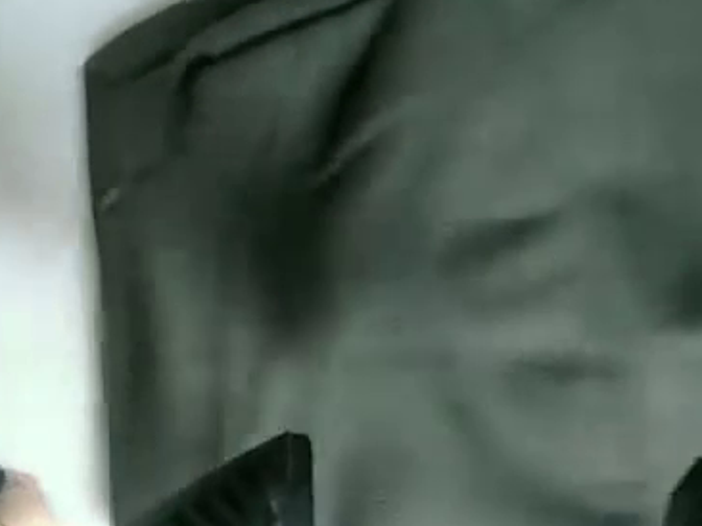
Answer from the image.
viewer distance to the shirt at 589,265 (inches): 6
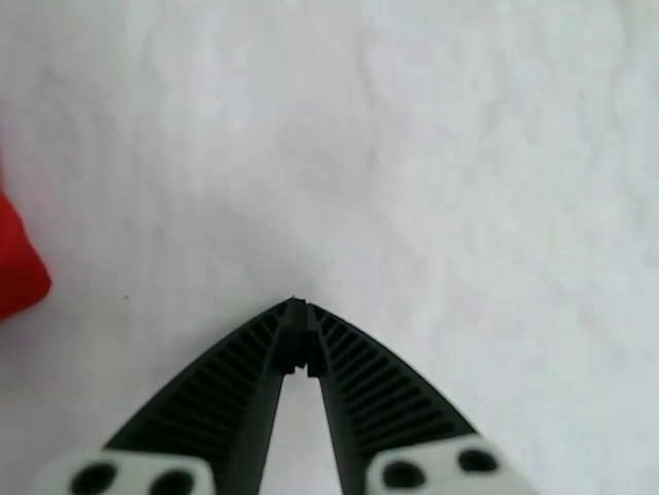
viewer distance to the red shirt at 19,259 (inches): 5
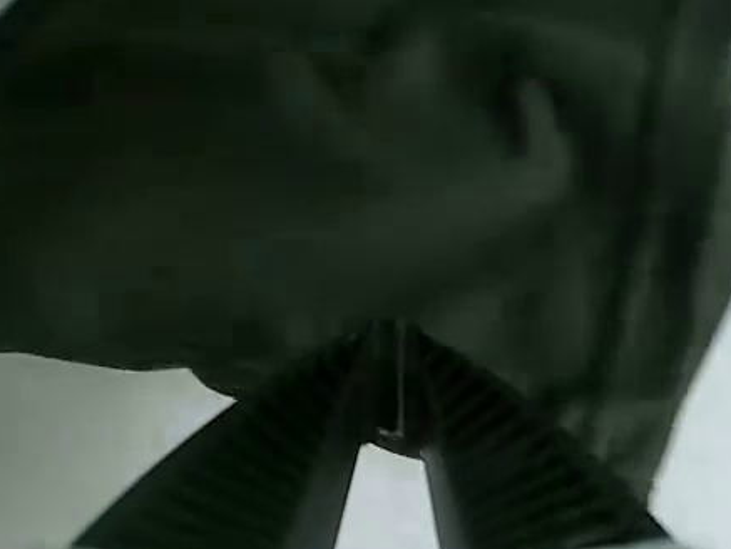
viewer distance to the dark shirt at 338,123 (inches): 7
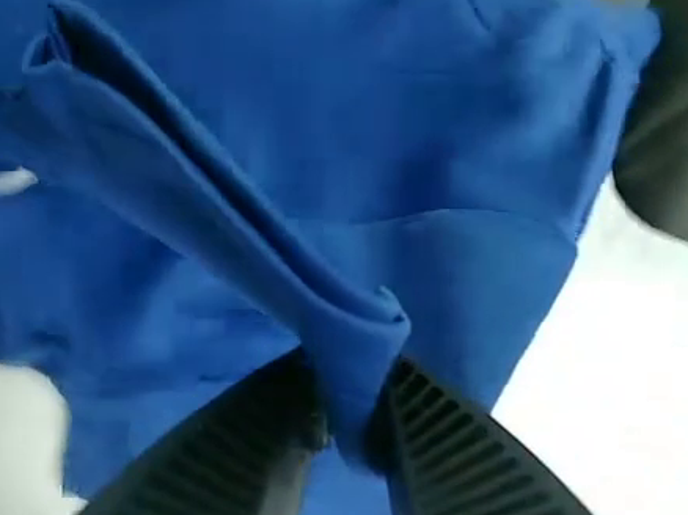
viewer distance to the blue shirt at 264,164 (inches): 8
